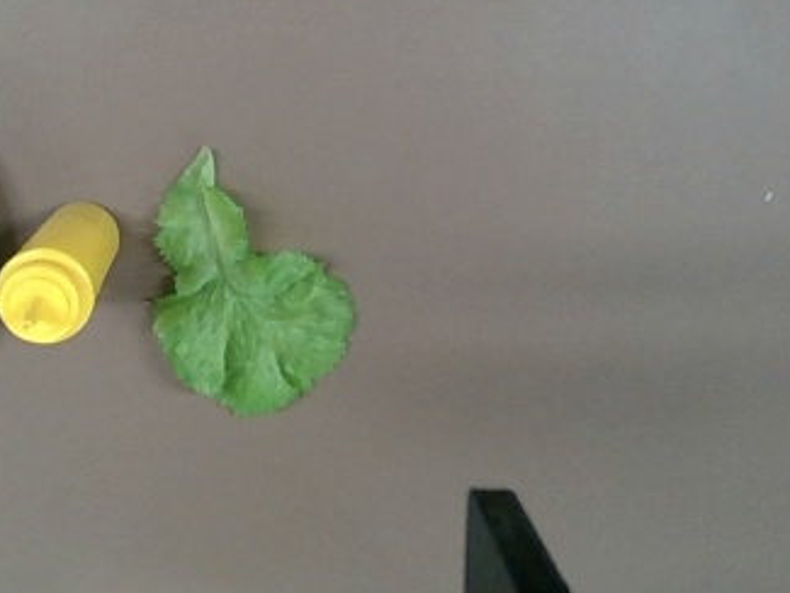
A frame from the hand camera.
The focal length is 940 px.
Which horizontal direction in the frame should the gripper slide to get away from the yellow squeeze bottle?
A. right B. left
A
Which side is the leaf on compared to the yellow squeeze bottle in the image, right or left?
A. left B. right
B
Would the fingertips stop short of being level with the yellow squeeze bottle if the gripper moved 15 cm the way it points?
A. Yes B. No
A
